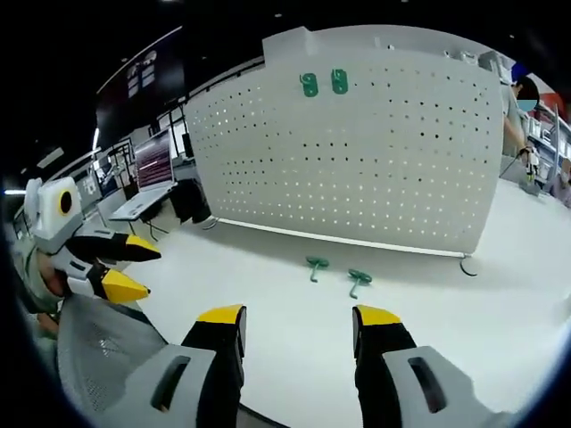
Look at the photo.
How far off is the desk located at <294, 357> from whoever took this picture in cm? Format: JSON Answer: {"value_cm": 19.6}
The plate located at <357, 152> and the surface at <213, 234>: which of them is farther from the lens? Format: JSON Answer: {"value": "surface at <213, 234>"}
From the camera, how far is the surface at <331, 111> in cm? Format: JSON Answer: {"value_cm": 27.0}
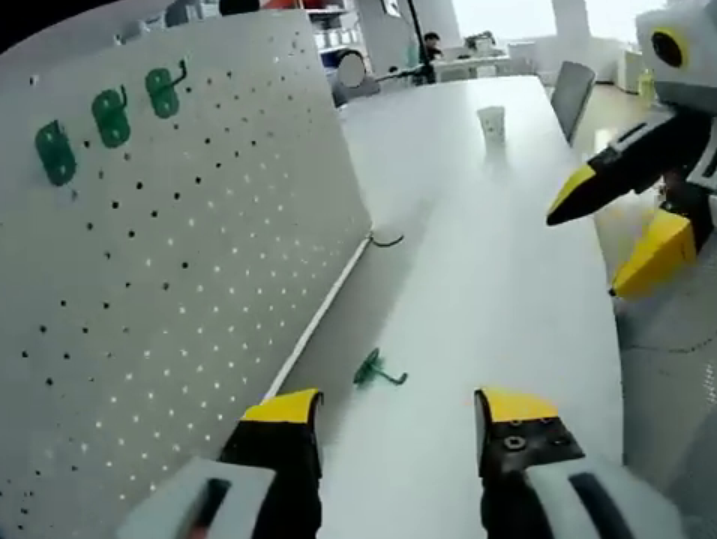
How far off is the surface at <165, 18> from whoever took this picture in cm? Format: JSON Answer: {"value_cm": 163.3}
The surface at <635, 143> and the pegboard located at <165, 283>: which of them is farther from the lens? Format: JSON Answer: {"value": "pegboard located at <165, 283>"}
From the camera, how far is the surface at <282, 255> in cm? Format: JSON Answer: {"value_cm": 34.5}
